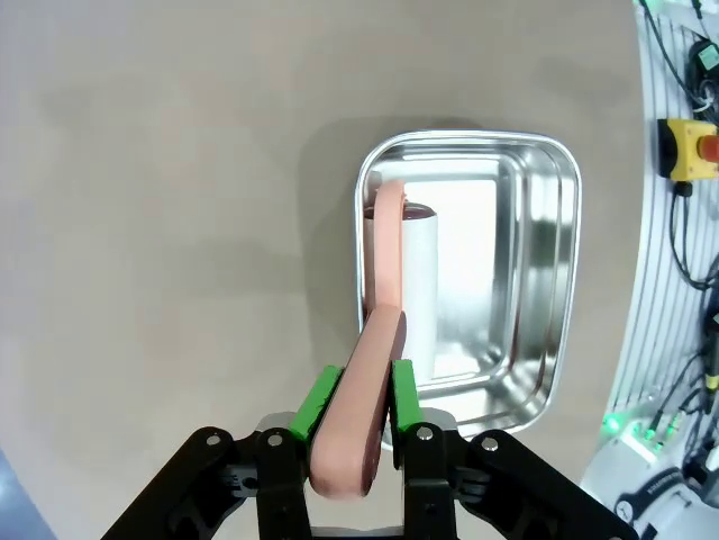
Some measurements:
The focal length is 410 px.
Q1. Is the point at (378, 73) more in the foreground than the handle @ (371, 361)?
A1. No

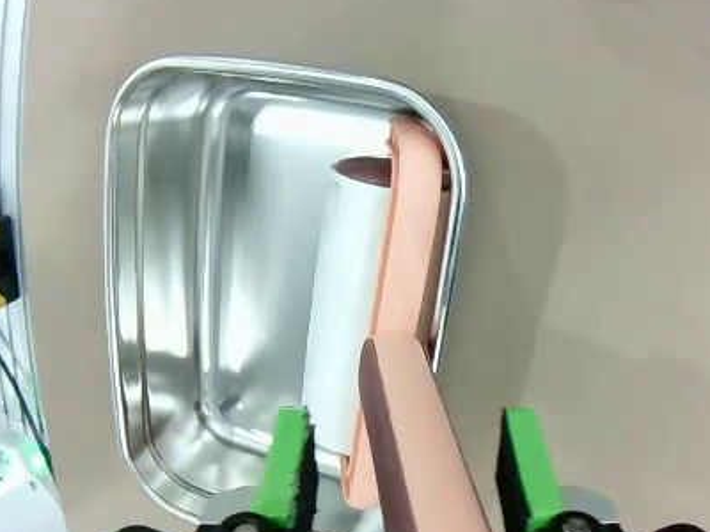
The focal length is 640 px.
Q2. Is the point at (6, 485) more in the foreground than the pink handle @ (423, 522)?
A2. No

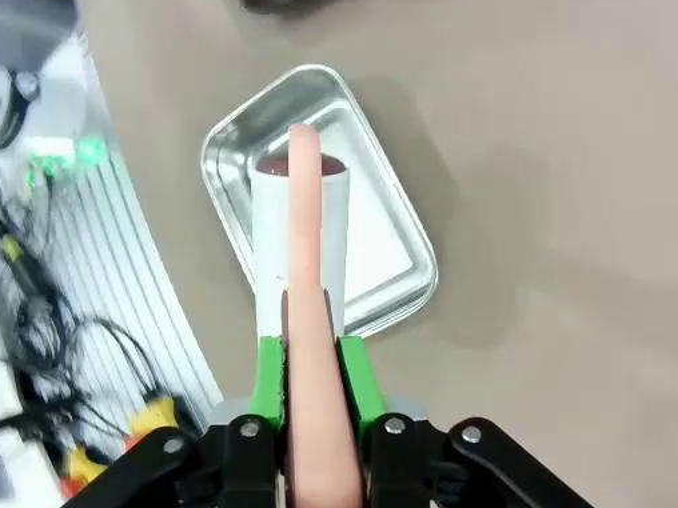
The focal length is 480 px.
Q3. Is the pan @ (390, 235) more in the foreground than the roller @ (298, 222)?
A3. No

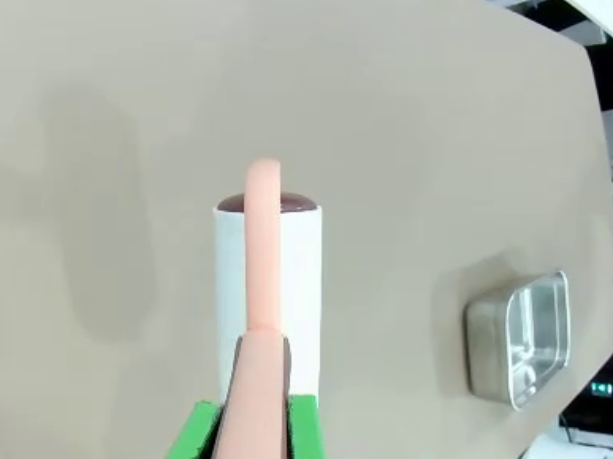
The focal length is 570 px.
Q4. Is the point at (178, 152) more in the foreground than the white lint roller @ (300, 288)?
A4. No

